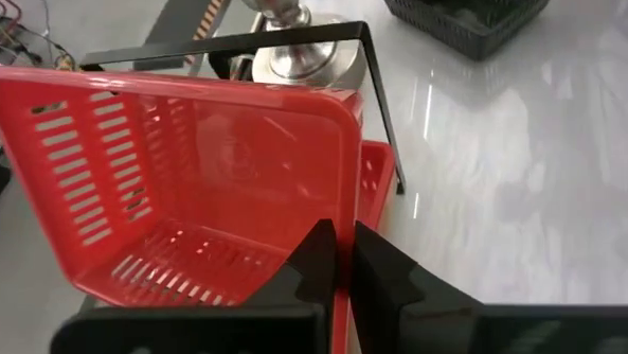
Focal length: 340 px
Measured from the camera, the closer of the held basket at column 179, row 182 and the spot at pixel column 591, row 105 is the held basket at column 179, row 182.
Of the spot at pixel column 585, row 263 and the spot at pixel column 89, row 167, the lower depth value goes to the spot at pixel column 89, row 167.
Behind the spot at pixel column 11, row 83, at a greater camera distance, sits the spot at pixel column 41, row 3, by 2735mm.
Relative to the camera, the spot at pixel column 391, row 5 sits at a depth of 382mm.
